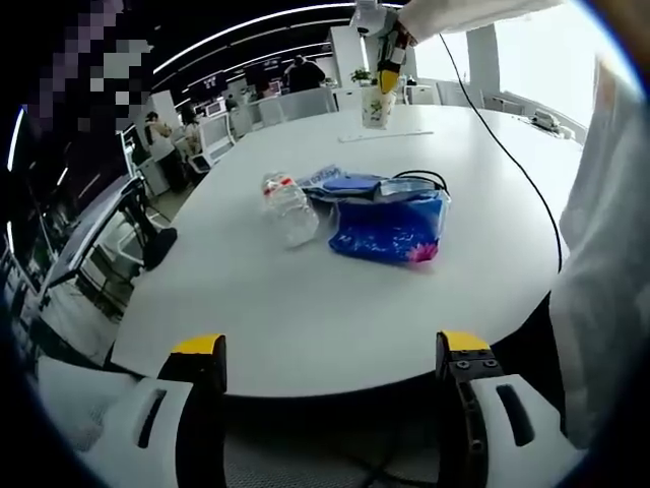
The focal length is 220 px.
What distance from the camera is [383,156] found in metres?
0.450

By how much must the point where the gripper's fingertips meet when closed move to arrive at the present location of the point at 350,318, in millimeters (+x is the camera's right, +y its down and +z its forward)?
(21, 22, 70)

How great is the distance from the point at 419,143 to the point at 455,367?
55.3 centimetres

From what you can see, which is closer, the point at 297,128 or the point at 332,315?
the point at 332,315

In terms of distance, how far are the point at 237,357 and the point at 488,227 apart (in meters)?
0.348

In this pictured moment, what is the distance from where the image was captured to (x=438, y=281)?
8.01 inches

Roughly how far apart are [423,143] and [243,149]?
0.641 meters

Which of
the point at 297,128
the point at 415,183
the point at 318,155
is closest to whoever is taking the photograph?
the point at 415,183

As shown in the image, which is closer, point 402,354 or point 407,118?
point 402,354

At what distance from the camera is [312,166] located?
46.4 centimetres

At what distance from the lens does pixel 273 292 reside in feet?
0.757

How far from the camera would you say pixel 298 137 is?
69.3 centimetres

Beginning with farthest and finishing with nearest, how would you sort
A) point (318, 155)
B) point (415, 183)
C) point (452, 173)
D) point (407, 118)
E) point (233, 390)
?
point (407, 118) → point (318, 155) → point (452, 173) → point (415, 183) → point (233, 390)

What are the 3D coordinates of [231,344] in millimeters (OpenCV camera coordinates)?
(-105, 106, 189)

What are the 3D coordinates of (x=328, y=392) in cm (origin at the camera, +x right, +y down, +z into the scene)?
(-0.2, 12.3, 14.5)

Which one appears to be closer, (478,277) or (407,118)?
(478,277)

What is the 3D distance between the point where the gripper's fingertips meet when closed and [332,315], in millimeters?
78

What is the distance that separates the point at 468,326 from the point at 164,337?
354 millimetres

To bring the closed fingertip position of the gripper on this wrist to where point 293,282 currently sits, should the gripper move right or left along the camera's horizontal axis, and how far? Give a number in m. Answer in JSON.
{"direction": "left", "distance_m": 0.041}

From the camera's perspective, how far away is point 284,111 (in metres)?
1.034

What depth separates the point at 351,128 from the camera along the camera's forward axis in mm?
669

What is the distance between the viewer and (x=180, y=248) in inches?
13.01

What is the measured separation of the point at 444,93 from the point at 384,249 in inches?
62.60

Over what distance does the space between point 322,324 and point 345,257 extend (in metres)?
0.086

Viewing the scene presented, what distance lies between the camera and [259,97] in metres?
2.228

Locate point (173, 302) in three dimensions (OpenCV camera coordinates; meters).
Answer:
(-0.228, 0.087, 0.239)

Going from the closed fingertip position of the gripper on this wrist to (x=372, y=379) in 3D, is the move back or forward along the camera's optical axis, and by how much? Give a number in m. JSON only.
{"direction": "forward", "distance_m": 0.024}
